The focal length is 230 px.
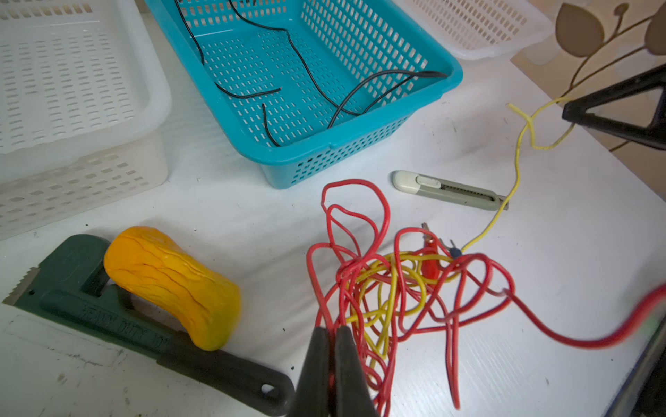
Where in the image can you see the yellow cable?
(518, 169)

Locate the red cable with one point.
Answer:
[355, 184]

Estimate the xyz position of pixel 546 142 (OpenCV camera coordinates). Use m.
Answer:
(0.375, -0.107, 0.406)

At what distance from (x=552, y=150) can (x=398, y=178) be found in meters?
0.319

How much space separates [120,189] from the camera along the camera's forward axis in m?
0.210

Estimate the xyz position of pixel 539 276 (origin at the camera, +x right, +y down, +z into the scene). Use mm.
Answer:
(255, 79, 285)

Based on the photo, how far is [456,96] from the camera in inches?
16.32

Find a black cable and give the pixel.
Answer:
[396, 71]

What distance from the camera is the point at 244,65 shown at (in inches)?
13.63

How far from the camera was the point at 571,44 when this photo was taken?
0.476 metres

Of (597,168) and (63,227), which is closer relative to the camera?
(63,227)

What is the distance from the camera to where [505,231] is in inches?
12.01

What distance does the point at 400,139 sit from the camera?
0.343m

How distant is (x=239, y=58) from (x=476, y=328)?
0.452 meters

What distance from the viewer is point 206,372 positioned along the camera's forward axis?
17.6 centimetres

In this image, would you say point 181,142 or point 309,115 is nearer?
point 181,142

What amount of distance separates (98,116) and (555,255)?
0.579m

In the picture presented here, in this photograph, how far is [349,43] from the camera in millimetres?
351

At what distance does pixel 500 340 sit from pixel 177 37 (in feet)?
1.324

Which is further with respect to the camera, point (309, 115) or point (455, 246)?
point (309, 115)
